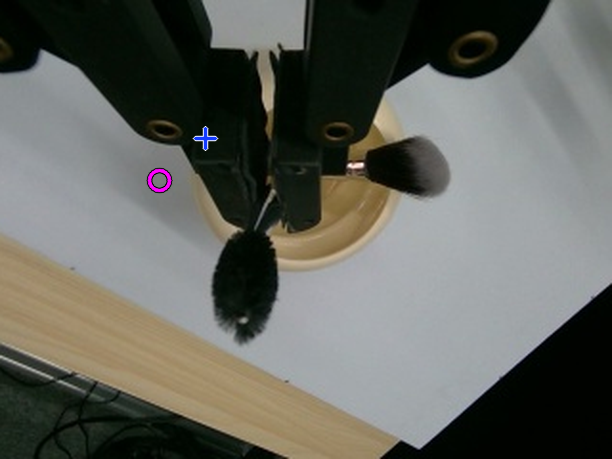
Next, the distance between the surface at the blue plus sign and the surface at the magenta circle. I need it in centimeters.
20.8
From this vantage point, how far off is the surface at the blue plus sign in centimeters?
7.9
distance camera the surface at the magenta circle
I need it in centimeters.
27.2
